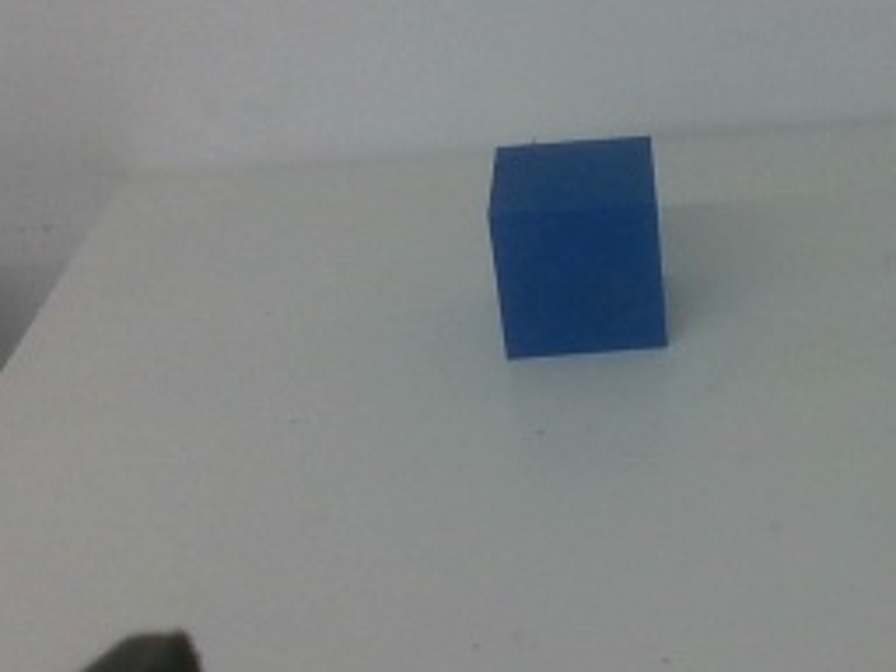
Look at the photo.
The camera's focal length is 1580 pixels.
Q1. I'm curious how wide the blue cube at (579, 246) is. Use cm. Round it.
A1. I'd put it at 5 cm.

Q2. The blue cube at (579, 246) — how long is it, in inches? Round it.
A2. I'd guess 3 in.

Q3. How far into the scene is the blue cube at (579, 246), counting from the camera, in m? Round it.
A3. The blue cube at (579, 246) sits about 0.47 m away.

